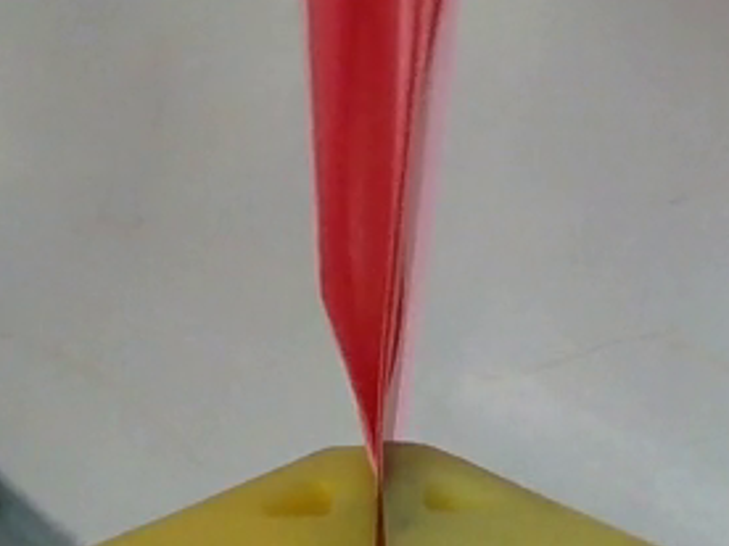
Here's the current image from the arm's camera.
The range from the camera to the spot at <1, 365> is 0.370 meters.
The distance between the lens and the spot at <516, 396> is 0.244 meters.
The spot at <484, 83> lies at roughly 0.240 meters from the camera.
